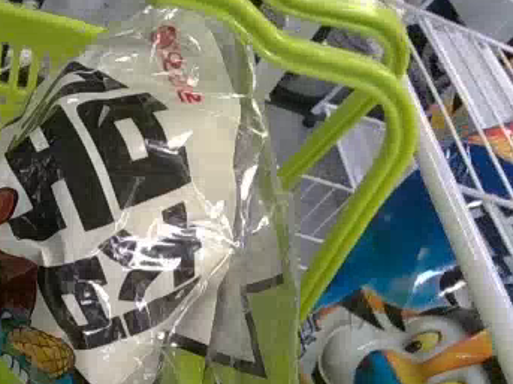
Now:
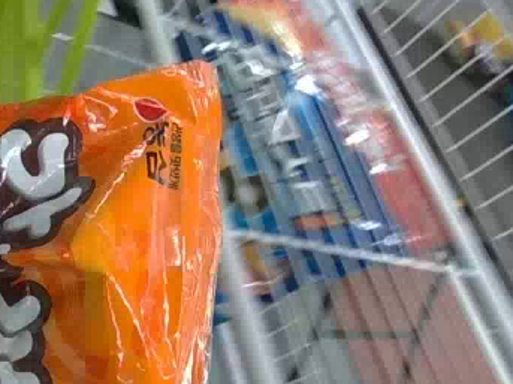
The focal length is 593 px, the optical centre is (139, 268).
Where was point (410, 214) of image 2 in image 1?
out of view
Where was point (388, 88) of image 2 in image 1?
out of view
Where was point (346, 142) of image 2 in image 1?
out of view
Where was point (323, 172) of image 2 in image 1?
out of view
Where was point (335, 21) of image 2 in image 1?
out of view
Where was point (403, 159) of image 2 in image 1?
out of view
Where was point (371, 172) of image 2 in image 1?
out of view
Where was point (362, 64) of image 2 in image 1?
out of view
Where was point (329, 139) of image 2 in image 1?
out of view
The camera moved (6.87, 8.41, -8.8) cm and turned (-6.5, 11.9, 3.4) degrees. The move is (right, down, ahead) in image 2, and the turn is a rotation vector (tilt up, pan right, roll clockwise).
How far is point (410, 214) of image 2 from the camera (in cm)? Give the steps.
In image 1: out of view, so can't triangulate
Depth by eye ≈ 46.0 cm
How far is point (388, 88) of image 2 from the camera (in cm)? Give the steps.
In image 1: out of view, so can't triangulate
Depth by eye ≈ 50.6 cm
